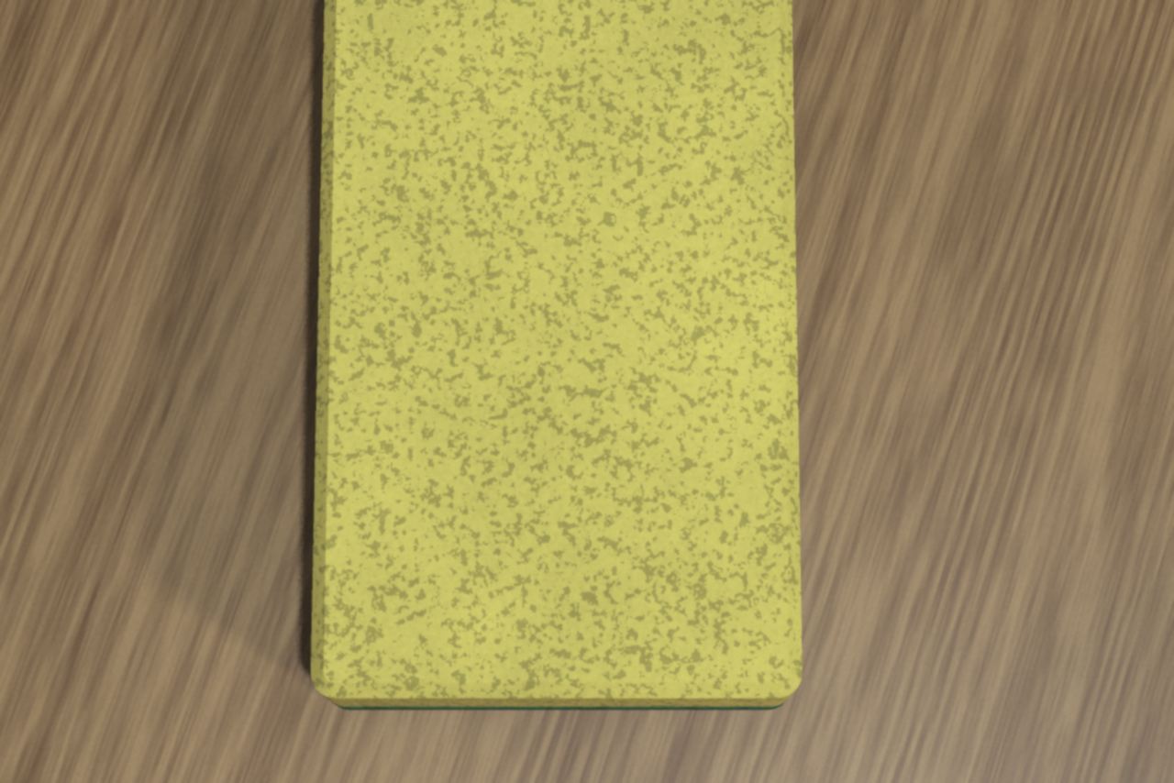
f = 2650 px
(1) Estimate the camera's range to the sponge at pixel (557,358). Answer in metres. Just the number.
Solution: 0.386
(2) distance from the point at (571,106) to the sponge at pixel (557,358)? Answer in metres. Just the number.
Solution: 0.038
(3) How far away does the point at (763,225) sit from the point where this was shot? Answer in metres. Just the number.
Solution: 0.390
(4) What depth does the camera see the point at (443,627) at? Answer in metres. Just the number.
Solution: 0.379
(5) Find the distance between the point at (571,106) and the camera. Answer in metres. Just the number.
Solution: 0.394
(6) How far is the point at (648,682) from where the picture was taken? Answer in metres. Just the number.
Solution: 0.377
